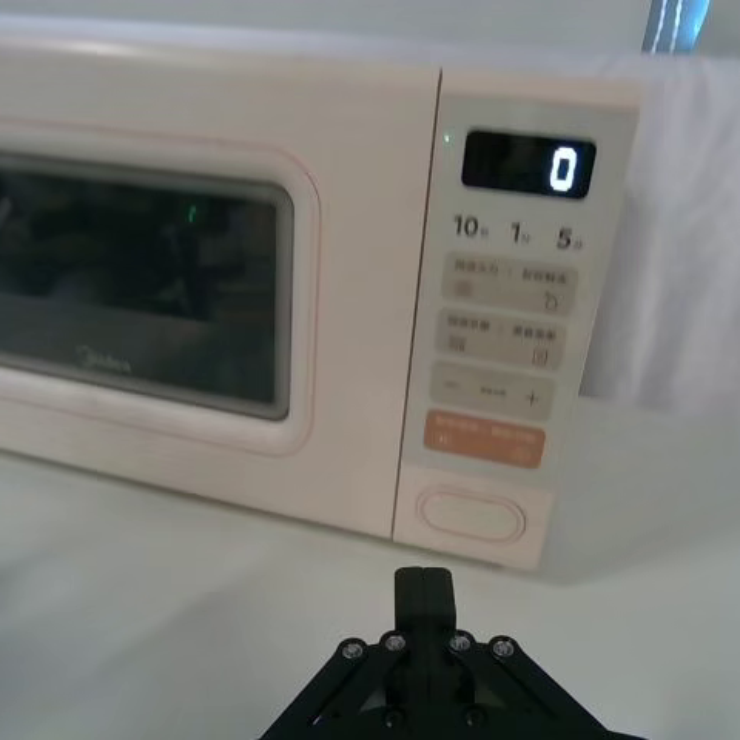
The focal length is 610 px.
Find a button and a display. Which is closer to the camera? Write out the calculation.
Button: at (483, 517), depth ~ 32.0 cm
Display: at (541, 165), depth ~ 24.9 cm
Compare the depths: 24.9 < 32.0
Closer to the camera: display
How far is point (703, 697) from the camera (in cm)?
28.2
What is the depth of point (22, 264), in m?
0.33
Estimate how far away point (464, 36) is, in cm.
69.7
